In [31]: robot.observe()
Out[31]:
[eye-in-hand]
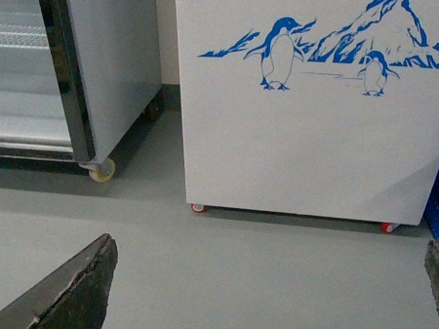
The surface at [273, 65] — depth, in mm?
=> 687
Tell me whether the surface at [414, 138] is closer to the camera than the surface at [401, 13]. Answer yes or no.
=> no
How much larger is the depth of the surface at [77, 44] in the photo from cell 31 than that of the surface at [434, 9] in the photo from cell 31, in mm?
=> 159
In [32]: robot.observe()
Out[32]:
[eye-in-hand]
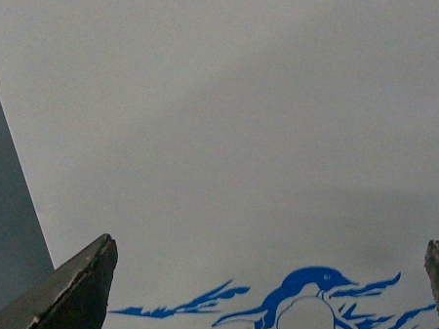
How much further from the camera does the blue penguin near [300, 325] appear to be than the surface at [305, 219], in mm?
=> 43
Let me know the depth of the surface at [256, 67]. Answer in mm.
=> 181
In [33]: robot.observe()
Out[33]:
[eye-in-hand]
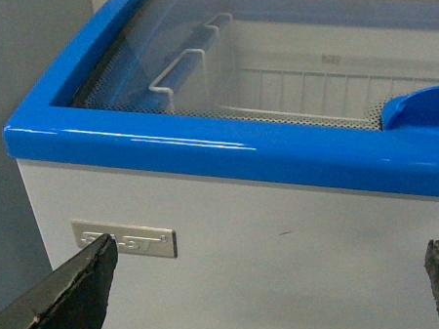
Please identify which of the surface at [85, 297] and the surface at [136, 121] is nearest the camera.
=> surface at [85, 297]
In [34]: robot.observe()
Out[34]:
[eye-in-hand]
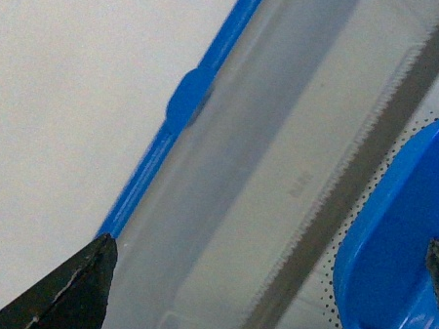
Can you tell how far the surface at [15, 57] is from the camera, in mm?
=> 407
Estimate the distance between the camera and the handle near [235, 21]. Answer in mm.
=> 438
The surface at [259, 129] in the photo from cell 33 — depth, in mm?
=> 222
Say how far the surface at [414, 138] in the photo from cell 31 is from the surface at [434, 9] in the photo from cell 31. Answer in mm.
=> 225
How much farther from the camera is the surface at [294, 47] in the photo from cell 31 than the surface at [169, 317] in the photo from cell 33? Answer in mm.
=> 362
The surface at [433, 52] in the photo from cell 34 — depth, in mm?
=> 143
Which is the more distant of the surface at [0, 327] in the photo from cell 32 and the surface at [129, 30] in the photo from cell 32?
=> surface at [129, 30] in the photo from cell 32
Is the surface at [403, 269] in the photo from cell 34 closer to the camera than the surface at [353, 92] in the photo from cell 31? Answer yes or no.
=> yes
